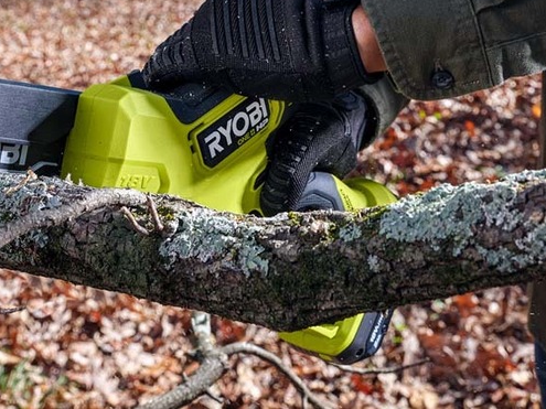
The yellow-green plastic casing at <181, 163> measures 7.4 centimetres across.
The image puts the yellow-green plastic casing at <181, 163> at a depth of 83.2 centimetres.
